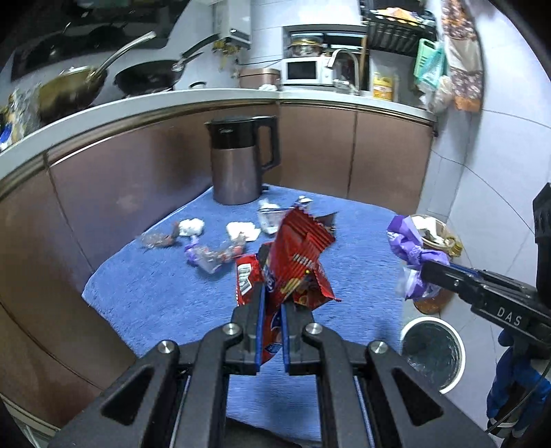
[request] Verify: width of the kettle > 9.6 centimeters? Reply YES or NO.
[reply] YES
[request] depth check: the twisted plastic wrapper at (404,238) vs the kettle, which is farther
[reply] the kettle
